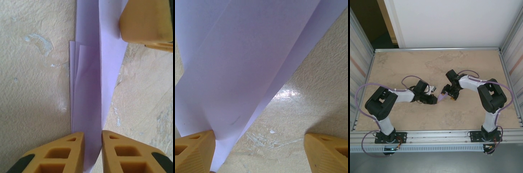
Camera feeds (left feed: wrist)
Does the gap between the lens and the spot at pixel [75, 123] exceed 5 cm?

yep

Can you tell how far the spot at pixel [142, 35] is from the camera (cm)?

6.8 cm

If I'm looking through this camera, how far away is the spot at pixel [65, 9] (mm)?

82 mm

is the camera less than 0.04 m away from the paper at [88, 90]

nope

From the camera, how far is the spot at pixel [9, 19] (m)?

0.065 m

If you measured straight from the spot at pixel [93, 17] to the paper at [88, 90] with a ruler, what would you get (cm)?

4.7 cm

